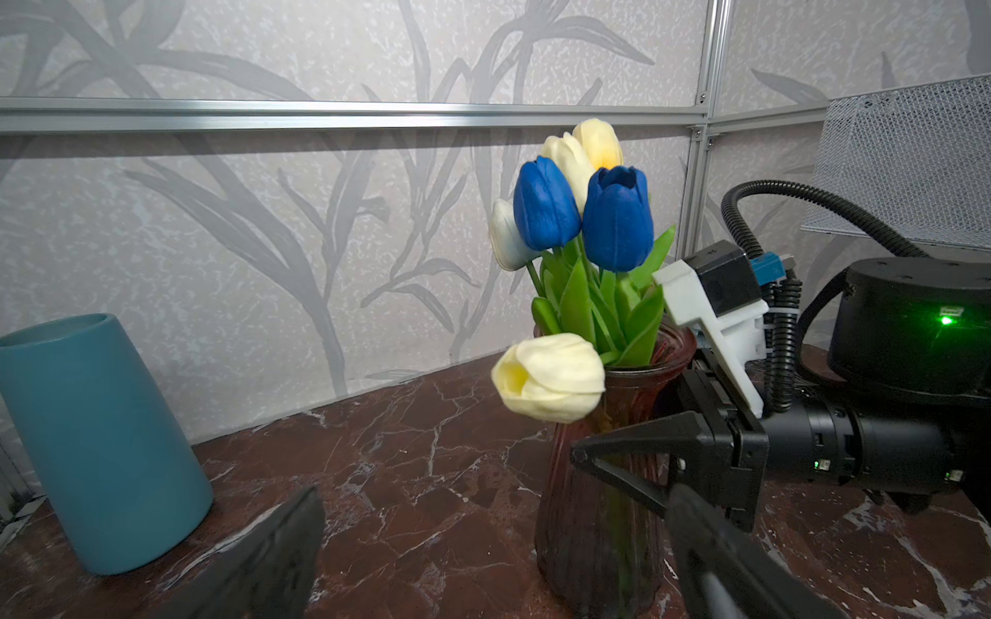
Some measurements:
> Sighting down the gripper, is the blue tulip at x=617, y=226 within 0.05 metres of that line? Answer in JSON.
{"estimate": false}
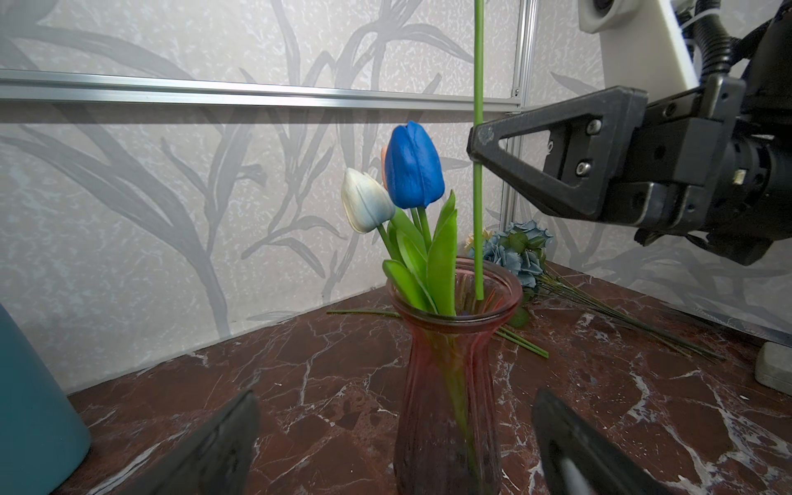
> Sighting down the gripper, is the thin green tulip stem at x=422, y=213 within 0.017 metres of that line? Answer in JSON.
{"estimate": false}
